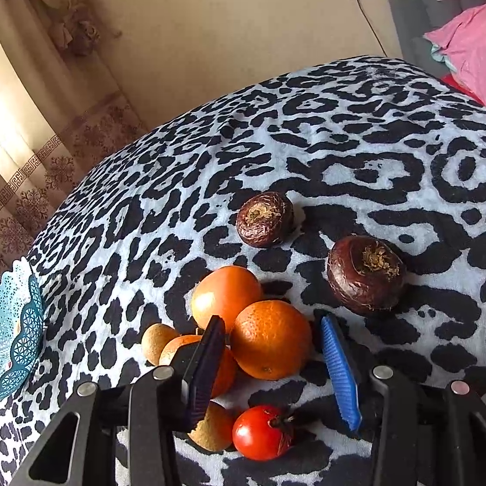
The photo places the orange fruit seen at (271, 334) at a depth of 4.3 inches.
In camera coordinates, the small tan fruit seen at (211, 434) has a depth of 4.0 inches.
The physical width of the orange fruit seen at (271, 334) comes out to 1.5 inches.
